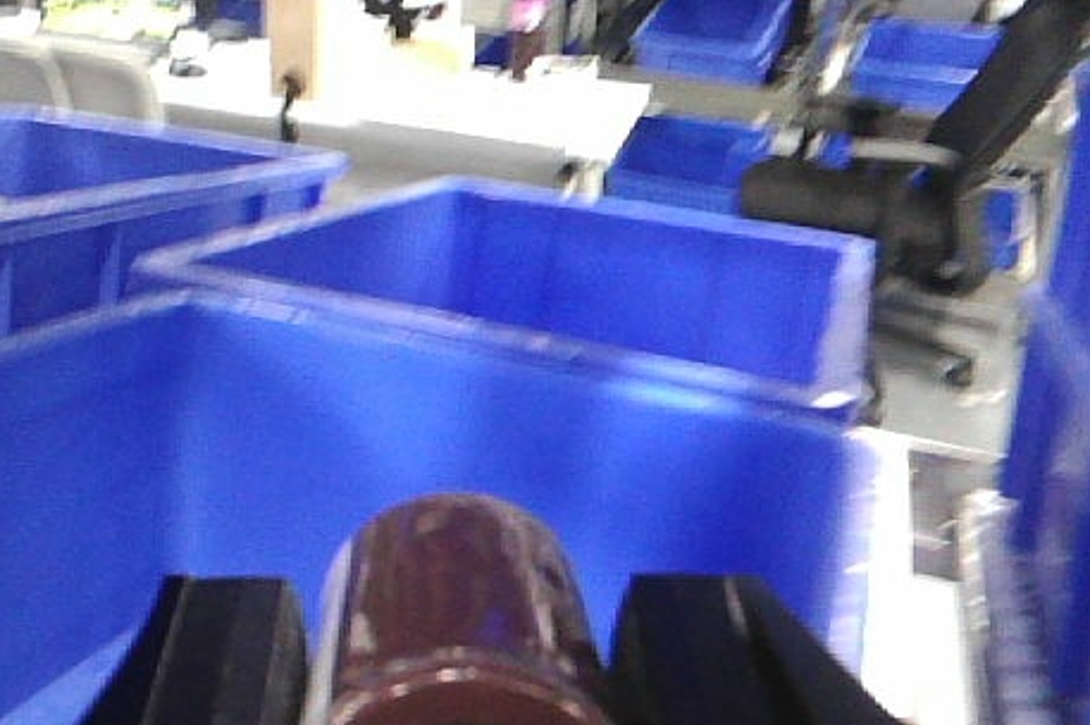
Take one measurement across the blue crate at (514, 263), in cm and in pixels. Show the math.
True span ≈ 35.8 cm
Edges: (287, 219), (868, 332)
Span in pixels = √((868 - 287)² + (332 - 219)²) = 592 px
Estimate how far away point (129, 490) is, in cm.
53.6
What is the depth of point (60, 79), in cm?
174.2
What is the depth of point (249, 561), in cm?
58.9
